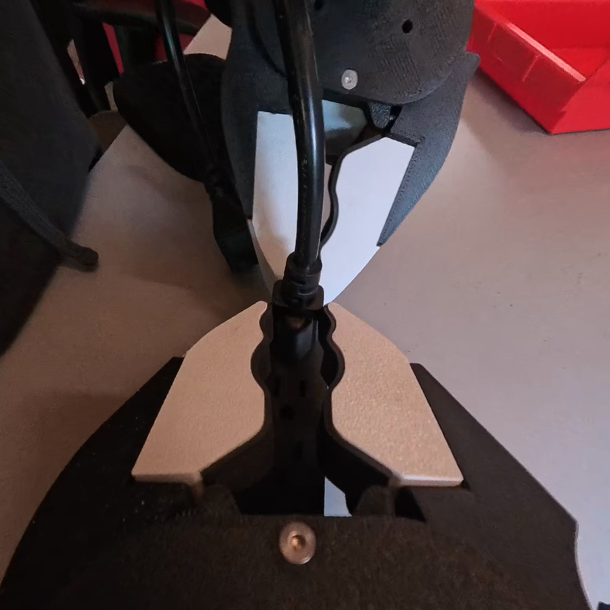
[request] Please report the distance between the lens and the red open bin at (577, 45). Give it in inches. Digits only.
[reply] 18.9
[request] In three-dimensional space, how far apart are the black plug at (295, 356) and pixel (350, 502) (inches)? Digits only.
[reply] 2.9
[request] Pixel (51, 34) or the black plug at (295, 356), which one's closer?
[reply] black plug at (295, 356)
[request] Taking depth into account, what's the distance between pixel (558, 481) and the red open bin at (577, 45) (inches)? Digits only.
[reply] 24.2
